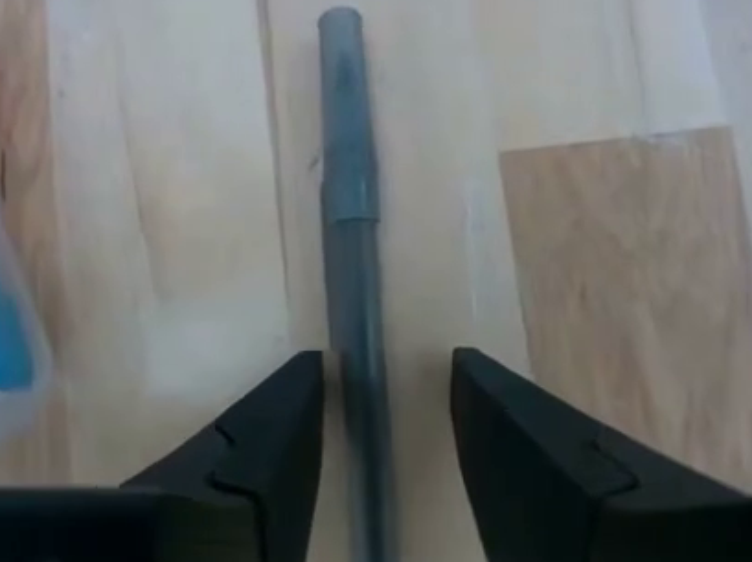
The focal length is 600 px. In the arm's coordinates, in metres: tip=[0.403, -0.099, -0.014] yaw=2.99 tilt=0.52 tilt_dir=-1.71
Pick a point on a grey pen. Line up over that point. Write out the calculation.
Grey pen: pixel (348, 215)
Going straight down, the gripper lands at: (392, 379)
Gap right in the image ≈ -0.008 m
Gap up in the image ≈ 0.026 m
Image right, in the arm's axes = (cos(yaw), sin(yaw)) = (cos(2.99), sin(2.99)) = (-0.989, 0.151)
Image up, in the arm's axes = (-sin(yaw), cos(yaw)) = (-0.151, -0.989)
Move = gap right × image right + gap up × image up = -0.008 × (-0.989, 0.151) + 0.026 × (-0.151, -0.989) = (0.004, -0.027) m
Target = tip + move = (0.403, -0.099) + (0.004, -0.027) = (0.407, -0.126) m
Length of the move = √(0.004² + (-0.027)²) = 0.027 m
Lined up before moving (within 0.02 m)? 0.027 ≥ 0.02, so no
